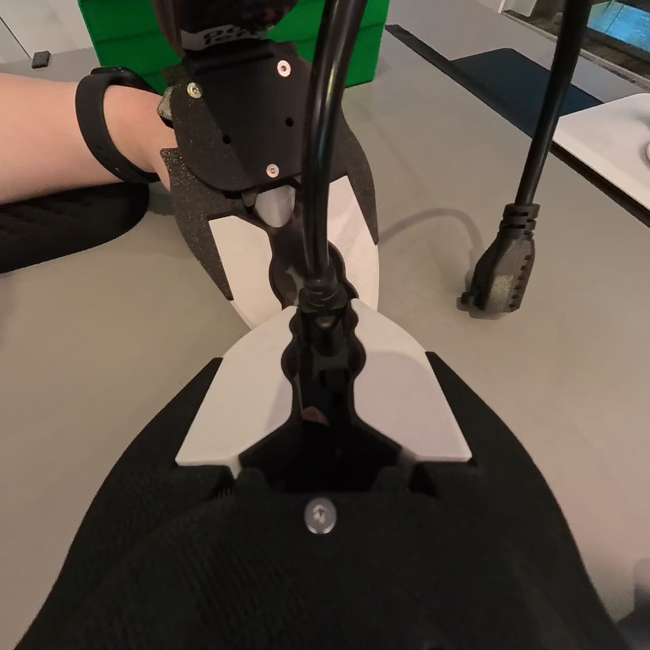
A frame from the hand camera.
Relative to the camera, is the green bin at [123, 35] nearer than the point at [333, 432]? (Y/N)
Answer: N.
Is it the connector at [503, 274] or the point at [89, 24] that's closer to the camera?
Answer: connector at [503, 274]
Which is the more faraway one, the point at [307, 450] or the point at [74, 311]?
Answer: point at [74, 311]
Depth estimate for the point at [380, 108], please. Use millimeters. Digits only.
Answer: 312
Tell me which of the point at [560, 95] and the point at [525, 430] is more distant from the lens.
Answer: point at [525, 430]
